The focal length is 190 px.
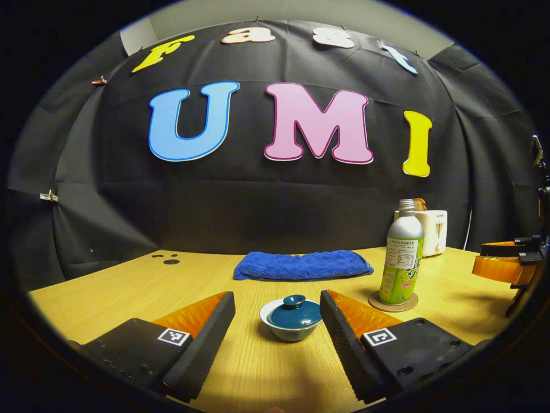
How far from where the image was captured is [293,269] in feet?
1.30

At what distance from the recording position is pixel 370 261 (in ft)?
1.60

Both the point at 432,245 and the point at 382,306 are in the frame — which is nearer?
the point at 382,306

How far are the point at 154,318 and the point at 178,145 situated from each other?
0.57m

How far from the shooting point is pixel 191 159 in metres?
0.55

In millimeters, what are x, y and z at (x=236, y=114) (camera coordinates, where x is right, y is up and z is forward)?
(-132, 355, 550)

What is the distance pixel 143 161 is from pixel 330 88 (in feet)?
2.52

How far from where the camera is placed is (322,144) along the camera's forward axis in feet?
1.85

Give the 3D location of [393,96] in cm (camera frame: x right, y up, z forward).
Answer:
(52.1, 56.8, 54.7)

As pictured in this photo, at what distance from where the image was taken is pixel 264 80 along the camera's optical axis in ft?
1.78

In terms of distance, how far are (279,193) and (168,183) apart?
38.7 cm

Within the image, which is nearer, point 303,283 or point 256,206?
point 303,283

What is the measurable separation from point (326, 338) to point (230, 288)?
0.23 m

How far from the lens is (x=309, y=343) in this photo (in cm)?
16.3

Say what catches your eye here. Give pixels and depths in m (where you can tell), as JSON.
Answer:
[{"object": "pale wooden tabletop", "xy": [255, 367]}, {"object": "lidded teacup", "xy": [291, 319], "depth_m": 0.166}]

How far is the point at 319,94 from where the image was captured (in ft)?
1.81

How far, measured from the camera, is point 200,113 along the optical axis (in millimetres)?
536
